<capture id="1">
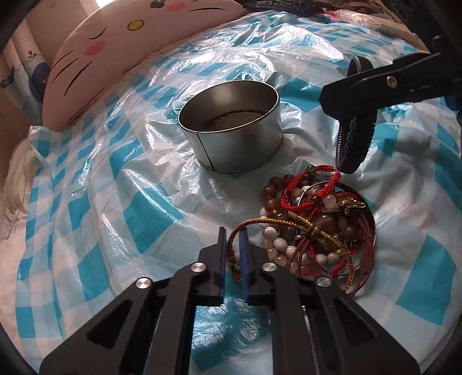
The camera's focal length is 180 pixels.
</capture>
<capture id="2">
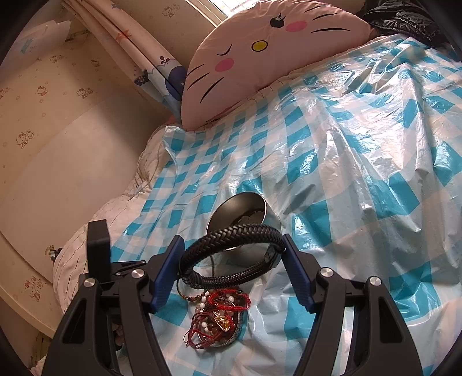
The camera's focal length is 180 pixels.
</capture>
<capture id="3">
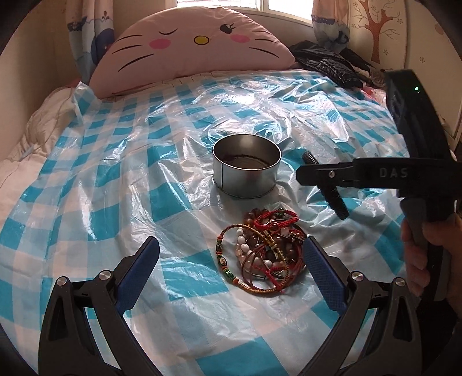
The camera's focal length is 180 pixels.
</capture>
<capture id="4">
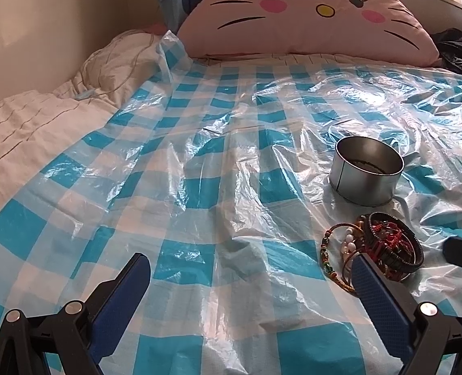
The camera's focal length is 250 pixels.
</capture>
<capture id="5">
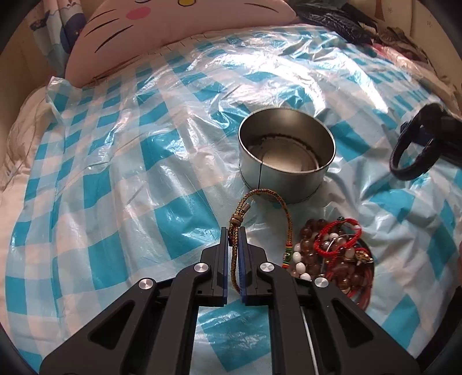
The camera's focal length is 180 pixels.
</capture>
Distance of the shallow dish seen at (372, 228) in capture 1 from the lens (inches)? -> The estimated depth of the shallow dish seen at (372, 228) in capture 1 from the camera is 3.4in.
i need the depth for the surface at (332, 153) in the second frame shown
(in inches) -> Seen from the camera, the surface at (332, 153) in the second frame shown lies at a depth of 8.4in.
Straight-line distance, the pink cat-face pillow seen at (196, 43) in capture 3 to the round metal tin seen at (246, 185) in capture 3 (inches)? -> The vector from the pink cat-face pillow seen at (196, 43) in capture 3 to the round metal tin seen at (246, 185) in capture 3 has a length of 31.2in.
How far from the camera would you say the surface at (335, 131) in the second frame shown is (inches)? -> The surface at (335, 131) in the second frame shown has a depth from the camera of 9.0in.
